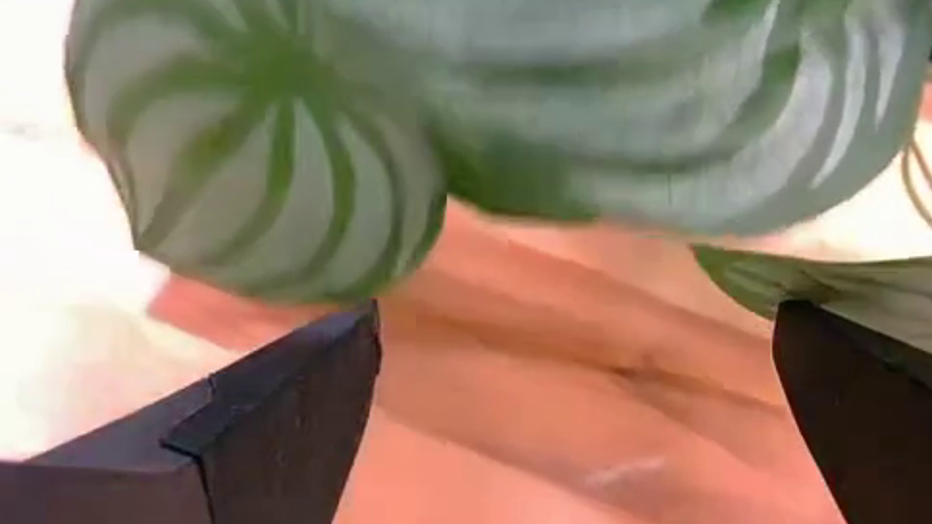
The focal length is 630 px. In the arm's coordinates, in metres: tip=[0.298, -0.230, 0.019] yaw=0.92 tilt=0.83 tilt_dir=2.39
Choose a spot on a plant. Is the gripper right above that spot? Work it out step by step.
Plant: pixel (622, 52)
Where the gripper would land: (596, 332)
Gap right in the image ~ -0.006 m (as if seen from straight overhead; perspective puts the point's pixel right of the landing spot)
Gap up in the image ~ 0.016 m
Image right, in the arm's axes = (cos(yaw), sin(yaw)) = (cos(0.92), sin(0.92)) = (0.606, 0.796)
Image up, in the arm's axes = (-sin(yaw), cos(yaw)) = (-0.796, 0.606)
Move = gap right * image right + gap up * image up = -0.006 * (0.606, 0.796) + 0.016 * (-0.796, 0.606) = (-0.016, 0.005) m
New position = tip + move = (0.298, -0.230) + (-0.016, 0.005) = (0.282, -0.225) m
Distance to move = sqrt((-0.016)**2 + 0.005**2) = 0.017 m
Lined up (within 0.02 m)? 0.017 < 0.02, so yes
